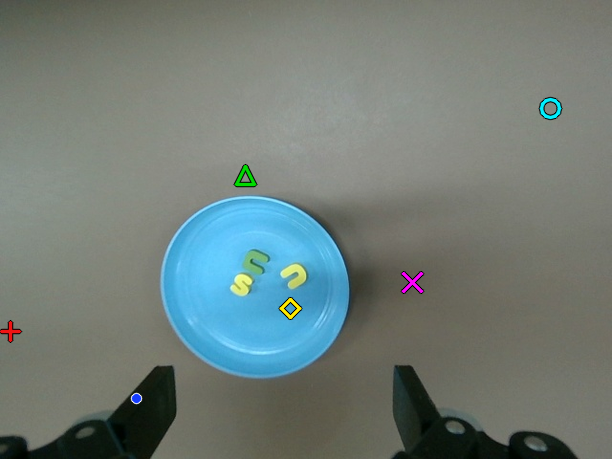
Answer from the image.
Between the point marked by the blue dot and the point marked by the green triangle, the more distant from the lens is the point marked by the green triangle.
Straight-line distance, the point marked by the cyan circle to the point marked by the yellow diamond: 325 mm.
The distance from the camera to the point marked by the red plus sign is 439 mm.
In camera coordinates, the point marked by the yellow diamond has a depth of 401 mm.
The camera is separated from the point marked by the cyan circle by 352 mm.
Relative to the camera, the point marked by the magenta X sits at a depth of 393 mm.
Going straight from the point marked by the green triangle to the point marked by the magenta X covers 209 mm.
